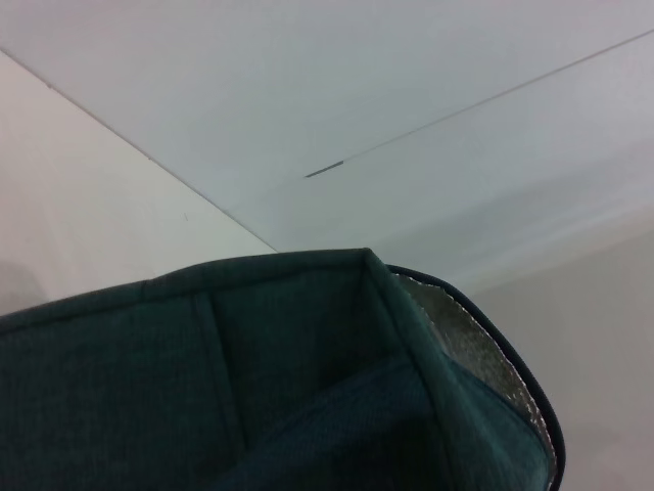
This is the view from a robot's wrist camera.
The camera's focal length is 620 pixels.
- Find the distance between the surface at (x=311, y=226) and the camera.
- 79.6 centimeters
- How far does the surface at (x=484, y=304) lie from the point of view of this shot?
- 143.3 centimeters
- Which sits closer to the camera, the surface at (x=286, y=82) or the surface at (x=351, y=240), in this frame?
- the surface at (x=286, y=82)
- Please tell me the depth of the surface at (x=585, y=340) as seen from the camera.
- 137.4 centimeters
- What's the depth of the surface at (x=121, y=274) in this frame?
- 42.3 centimeters
- Could you work out the distance between the surface at (x=351, y=240) and the surface at (x=286, y=82)?
- 41.9 centimeters
- Along the viewing direction, how far away is the surface at (x=560, y=166)?
- 81.8 centimeters
